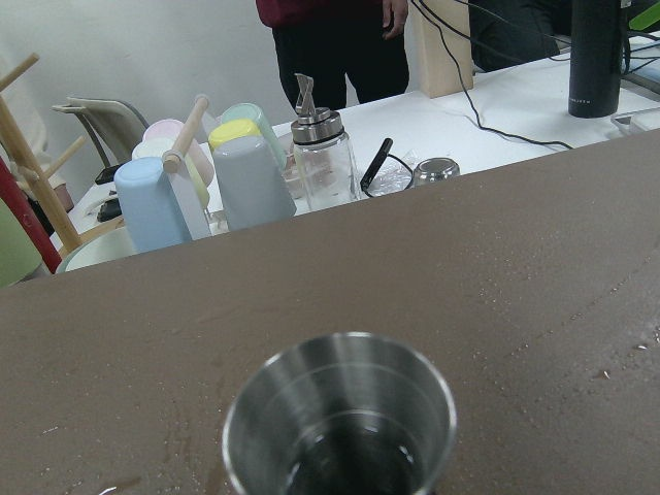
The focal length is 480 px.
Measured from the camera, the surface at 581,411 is 0.2 metres away.
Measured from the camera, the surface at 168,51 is 2.0 metres away.
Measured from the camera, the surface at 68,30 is 1.9 metres away.
